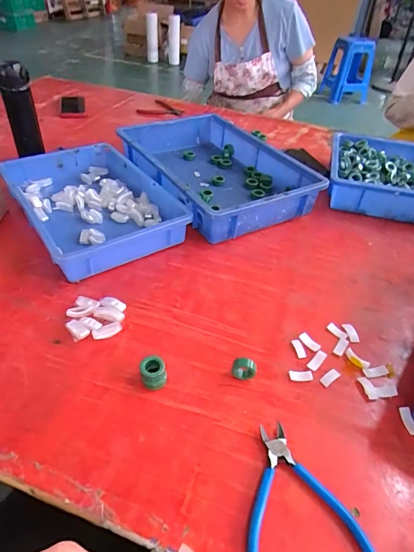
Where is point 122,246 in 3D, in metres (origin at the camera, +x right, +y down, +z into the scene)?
(-0.135, -0.047, 0.594)

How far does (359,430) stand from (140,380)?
270mm

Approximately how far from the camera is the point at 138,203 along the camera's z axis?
0.74 m

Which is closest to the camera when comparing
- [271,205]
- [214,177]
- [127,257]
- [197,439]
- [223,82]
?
[197,439]

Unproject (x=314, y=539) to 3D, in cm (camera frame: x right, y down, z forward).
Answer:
(10.3, 25.1, 35.3)

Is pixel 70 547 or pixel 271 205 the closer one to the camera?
pixel 70 547

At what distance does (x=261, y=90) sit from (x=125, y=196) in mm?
943

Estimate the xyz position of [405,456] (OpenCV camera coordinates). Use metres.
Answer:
(0.222, 0.202, 0.415)

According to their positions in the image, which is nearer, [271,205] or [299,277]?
[299,277]

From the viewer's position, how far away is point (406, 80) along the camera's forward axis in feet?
4.25

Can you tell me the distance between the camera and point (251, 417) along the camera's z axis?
0.44 meters

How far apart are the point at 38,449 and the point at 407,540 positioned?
1.254ft

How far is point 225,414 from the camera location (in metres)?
0.44

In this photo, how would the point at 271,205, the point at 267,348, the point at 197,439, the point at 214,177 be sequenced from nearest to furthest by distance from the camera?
1. the point at 197,439
2. the point at 267,348
3. the point at 271,205
4. the point at 214,177

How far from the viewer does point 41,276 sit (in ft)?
1.97

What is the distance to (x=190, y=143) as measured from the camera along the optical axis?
1.00m

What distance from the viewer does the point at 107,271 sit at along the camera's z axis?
2.004 feet

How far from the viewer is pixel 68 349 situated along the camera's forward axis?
496mm

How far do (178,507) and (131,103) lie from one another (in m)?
1.24

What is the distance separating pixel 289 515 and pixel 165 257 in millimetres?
424

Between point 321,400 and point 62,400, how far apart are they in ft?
1.03

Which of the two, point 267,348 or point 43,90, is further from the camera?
point 43,90

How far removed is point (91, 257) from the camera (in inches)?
22.24
